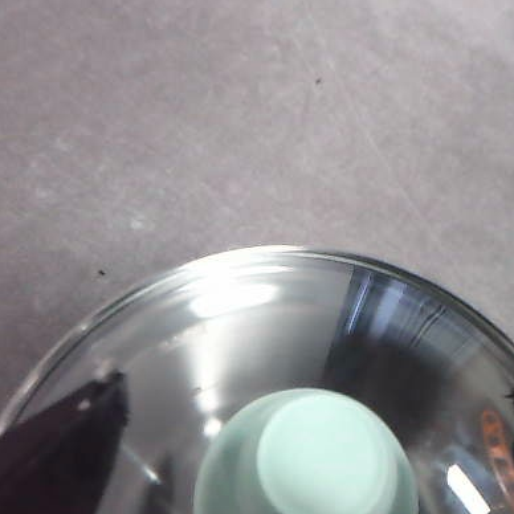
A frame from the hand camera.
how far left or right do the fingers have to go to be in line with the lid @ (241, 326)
Left by 2.5 centimeters
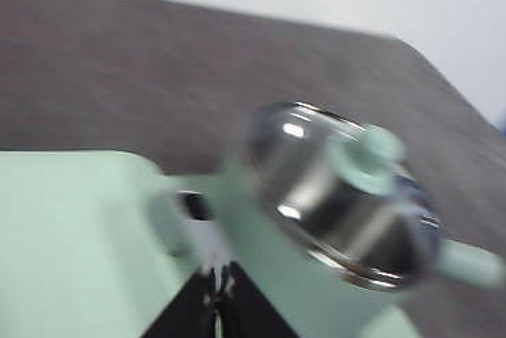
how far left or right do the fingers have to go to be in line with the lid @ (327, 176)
Right by 7.0 centimeters
